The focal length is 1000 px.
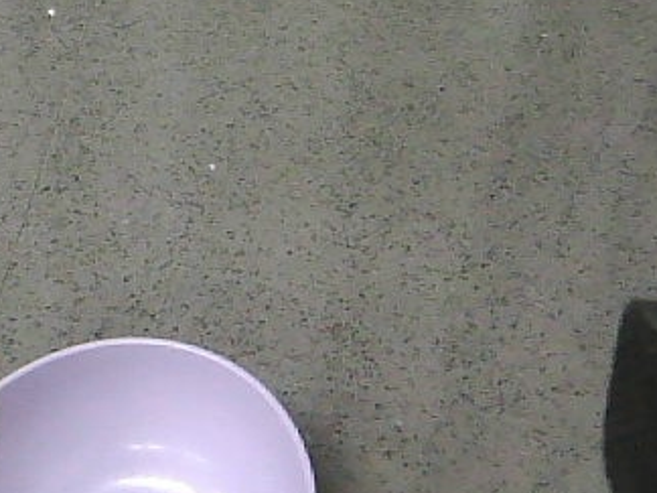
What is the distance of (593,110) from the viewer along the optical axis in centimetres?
60.1

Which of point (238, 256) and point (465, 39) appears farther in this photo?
point (465, 39)

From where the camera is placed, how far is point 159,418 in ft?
1.309

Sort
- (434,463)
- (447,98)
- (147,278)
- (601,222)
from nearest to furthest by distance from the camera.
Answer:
1. (434,463)
2. (147,278)
3. (601,222)
4. (447,98)

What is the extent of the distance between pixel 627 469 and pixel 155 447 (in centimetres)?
30.2

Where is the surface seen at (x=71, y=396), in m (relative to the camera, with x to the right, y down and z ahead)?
(-0.097, 0.056, 0.390)

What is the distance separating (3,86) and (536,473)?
367 millimetres

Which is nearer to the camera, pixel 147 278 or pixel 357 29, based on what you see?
pixel 147 278

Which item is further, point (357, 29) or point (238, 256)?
point (357, 29)

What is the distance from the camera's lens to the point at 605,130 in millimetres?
588

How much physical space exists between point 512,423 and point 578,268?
0.101m

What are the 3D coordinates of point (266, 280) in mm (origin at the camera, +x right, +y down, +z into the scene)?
(-30, 17, 493)

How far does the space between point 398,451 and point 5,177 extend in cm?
25.4

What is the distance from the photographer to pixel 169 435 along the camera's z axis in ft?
1.312

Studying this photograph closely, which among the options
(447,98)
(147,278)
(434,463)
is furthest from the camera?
(447,98)

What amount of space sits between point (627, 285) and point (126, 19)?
0.349 m

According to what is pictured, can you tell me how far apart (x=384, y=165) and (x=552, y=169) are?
0.094 m

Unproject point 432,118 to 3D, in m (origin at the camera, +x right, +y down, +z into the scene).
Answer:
(0.061, -0.075, 0.587)

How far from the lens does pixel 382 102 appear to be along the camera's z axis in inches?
23.46

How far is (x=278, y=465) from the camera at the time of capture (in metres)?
0.370

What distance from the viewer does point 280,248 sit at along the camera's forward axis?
508 millimetres

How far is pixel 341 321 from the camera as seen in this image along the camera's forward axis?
47.9cm

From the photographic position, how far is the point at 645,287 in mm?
508
